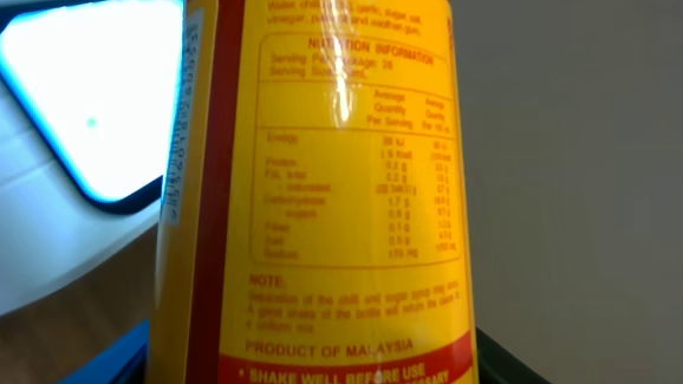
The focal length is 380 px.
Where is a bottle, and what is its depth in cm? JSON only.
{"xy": [316, 282], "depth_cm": 5.4}
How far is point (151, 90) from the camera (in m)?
0.142
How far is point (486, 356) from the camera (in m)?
0.066
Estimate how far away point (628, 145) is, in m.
0.189
